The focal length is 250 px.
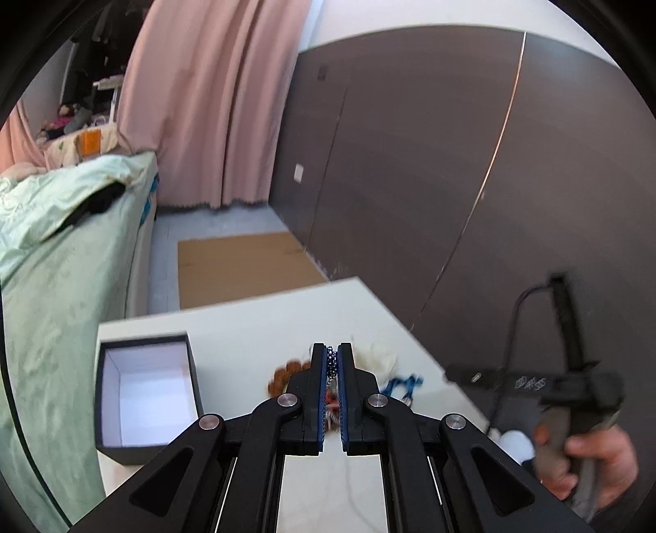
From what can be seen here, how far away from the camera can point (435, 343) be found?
71.7 cm

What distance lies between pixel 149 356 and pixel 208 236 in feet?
3.945

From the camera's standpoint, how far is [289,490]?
17.0 centimetres

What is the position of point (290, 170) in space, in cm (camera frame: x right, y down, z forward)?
(-23.4, -67.9, 137.2)

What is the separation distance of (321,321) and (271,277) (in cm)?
79.1

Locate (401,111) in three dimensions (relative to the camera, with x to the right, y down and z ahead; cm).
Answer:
(23.4, -57.3, 66.5)

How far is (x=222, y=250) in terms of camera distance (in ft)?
3.878

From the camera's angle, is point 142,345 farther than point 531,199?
No

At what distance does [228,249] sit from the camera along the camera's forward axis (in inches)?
46.98

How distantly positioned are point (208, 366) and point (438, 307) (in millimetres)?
637

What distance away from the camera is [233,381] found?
24.7 cm

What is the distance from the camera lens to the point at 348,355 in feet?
0.352

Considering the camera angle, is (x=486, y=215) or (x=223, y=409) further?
(x=486, y=215)

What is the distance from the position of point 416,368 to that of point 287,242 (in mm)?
1160

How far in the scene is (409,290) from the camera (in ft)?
2.575

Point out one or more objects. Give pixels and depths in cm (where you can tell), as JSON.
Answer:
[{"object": "thin beaded strand", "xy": [330, 367]}, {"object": "dark wardrobe", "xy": [411, 164], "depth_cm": 69.1}, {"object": "green duvet", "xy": [61, 266]}]

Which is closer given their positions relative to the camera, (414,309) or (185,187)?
(414,309)

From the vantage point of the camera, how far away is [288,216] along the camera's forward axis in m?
1.469
